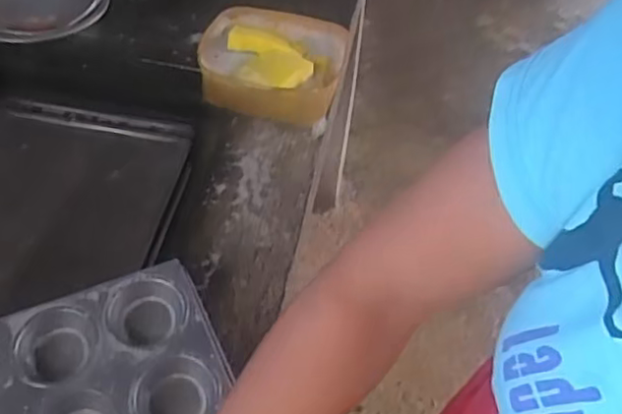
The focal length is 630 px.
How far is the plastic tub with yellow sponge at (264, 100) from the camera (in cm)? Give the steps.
Edges: (197, 48), (342, 80)
Physical span ≈ 21.2 cm
Apparent span = sqrt((342 - 197)^2 + (80 - 48)^2) = 148 px
Depth = focal length * physical span / apparent span = 630 * 21.2 / 148 = 90.2 cm
